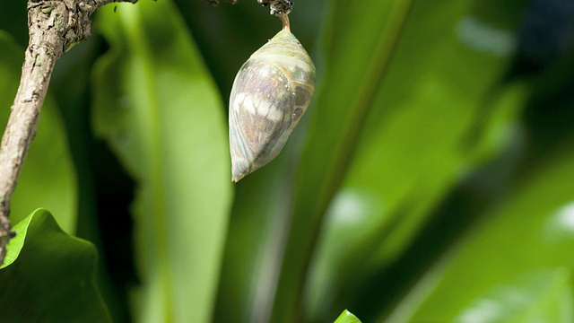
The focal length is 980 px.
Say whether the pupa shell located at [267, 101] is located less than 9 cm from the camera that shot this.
No

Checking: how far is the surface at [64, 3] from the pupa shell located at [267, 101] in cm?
That's roughly 4.1 cm.

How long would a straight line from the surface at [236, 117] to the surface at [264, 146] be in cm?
approx 0.8 cm

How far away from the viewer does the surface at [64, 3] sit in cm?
Maybe 16.6 cm.

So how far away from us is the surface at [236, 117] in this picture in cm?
Around 18.5 cm.

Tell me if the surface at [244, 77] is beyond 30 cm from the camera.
No

